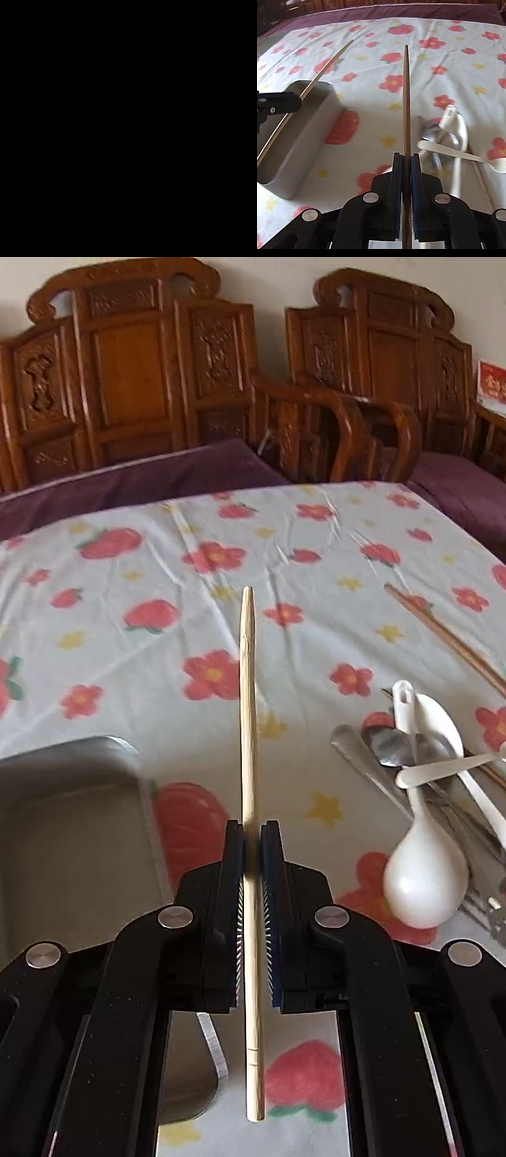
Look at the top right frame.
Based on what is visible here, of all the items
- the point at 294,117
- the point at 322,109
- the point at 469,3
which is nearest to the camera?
the point at 322,109

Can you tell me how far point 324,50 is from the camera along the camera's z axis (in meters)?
0.548

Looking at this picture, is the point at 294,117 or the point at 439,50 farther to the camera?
the point at 439,50

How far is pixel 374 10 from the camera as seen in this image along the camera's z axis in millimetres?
1051

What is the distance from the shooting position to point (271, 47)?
2.398 feet

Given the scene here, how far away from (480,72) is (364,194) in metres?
0.366

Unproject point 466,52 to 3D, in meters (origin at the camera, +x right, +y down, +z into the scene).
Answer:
(0.195, -0.168, 0.404)

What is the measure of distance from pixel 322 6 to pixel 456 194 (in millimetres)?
1638

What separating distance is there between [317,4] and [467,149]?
1.636 m

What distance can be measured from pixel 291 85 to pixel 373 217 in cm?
35.5

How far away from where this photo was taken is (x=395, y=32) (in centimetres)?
53.1

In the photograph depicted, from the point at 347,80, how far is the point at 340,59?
0.356ft

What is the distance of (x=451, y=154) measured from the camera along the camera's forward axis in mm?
245

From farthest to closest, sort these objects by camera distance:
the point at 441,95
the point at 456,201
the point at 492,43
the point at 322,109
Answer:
1. the point at 492,43
2. the point at 441,95
3. the point at 322,109
4. the point at 456,201

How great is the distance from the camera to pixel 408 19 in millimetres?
585

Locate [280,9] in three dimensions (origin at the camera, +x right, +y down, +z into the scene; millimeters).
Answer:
(-1052, -1103, 1514)

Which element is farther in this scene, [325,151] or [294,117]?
[294,117]

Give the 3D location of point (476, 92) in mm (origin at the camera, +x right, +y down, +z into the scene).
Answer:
(171, -57, 319)

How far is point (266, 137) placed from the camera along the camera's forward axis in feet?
1.060

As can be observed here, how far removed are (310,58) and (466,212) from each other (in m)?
0.583

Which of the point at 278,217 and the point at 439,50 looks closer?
the point at 278,217

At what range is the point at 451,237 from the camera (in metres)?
0.058

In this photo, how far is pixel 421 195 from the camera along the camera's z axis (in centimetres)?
8.3
